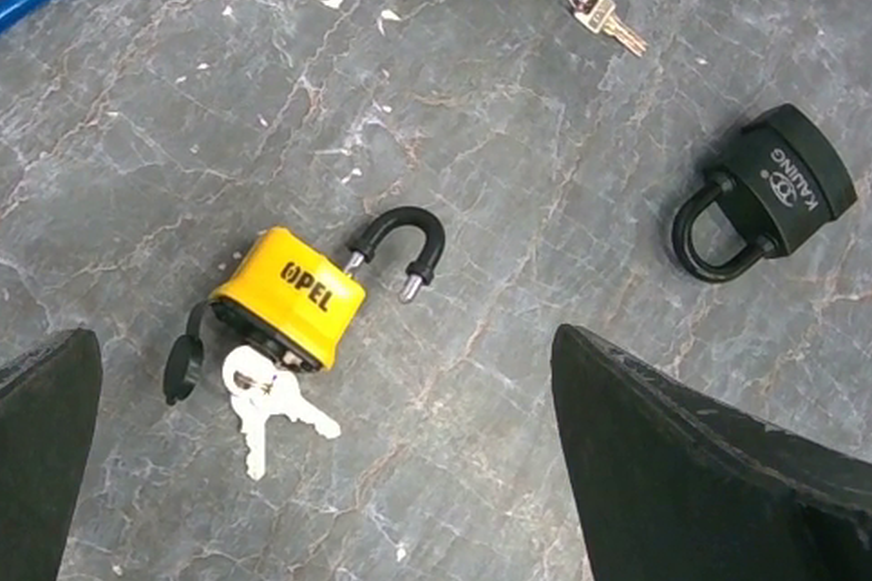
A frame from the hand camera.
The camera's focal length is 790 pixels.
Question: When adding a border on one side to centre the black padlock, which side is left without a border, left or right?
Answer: Left.

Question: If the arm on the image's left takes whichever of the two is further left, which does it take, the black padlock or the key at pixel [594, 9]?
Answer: The key.

